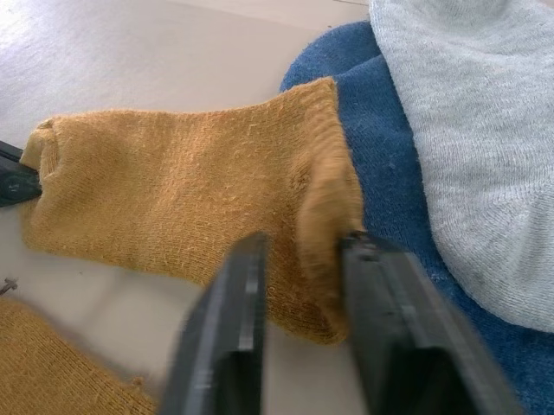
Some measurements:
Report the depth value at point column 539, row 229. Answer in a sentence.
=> That's 3.6 inches.
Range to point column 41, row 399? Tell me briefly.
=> 4.0 inches from the camera.
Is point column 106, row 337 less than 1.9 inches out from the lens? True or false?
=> False.
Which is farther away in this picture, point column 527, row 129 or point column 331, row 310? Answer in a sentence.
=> Point column 527, row 129 is the more distant one.
